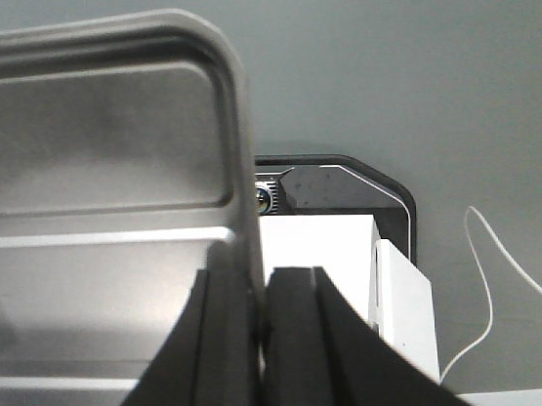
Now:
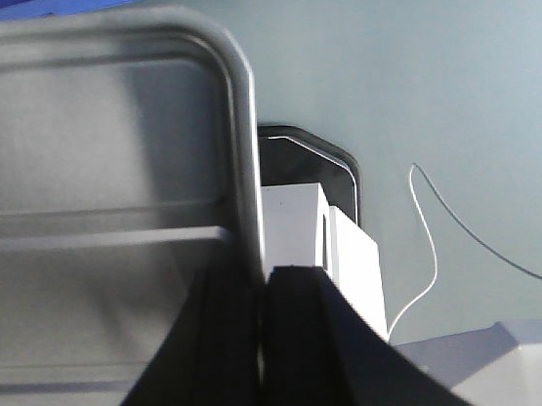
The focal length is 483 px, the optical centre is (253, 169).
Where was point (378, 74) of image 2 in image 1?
[439, 110]
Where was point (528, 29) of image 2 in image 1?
out of view
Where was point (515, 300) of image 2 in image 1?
out of view
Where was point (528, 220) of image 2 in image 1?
out of view
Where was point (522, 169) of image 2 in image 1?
out of view
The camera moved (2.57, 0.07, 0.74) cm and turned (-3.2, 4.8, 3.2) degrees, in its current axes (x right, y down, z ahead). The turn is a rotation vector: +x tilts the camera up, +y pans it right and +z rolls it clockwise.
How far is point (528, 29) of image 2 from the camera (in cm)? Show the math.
Match in image 1: out of view, so can't triangulate
Depth ≈ 94.4 cm
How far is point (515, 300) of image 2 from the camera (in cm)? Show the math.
Match in image 1: out of view, so can't triangulate
Depth ≈ 120.0 cm
